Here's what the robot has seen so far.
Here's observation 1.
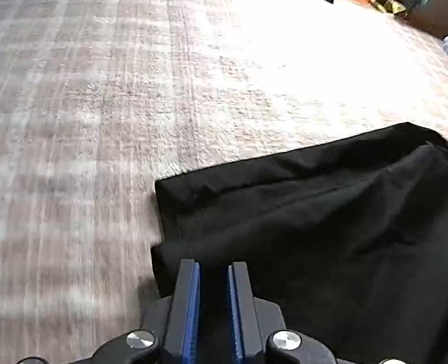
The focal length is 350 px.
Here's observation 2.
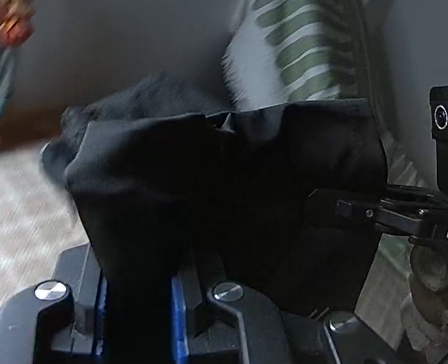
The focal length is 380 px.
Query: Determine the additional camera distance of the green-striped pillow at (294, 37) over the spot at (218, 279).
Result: by 62.1 cm
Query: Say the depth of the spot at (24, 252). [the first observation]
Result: The spot at (24, 252) sits about 15.0 cm away.
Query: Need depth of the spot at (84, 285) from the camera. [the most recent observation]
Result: Maybe 8.3 cm.
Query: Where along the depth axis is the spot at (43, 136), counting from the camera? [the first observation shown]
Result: I'd estimate 18.9 cm.
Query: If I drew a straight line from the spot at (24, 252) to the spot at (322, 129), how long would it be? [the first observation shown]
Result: About 21.5 cm apart.
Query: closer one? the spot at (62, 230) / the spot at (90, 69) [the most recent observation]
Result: The closer one is the spot at (62, 230).
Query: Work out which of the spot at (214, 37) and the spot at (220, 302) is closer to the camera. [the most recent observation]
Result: The spot at (220, 302), by the look of it.
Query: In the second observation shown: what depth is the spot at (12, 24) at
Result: It's roughly 34.1 cm from the lens.
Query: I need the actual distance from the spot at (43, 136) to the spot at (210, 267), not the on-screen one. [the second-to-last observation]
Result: approx 12.5 cm
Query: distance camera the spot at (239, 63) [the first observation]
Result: It's 27.6 cm away.
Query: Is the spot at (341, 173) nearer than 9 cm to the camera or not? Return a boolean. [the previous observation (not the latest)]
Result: False
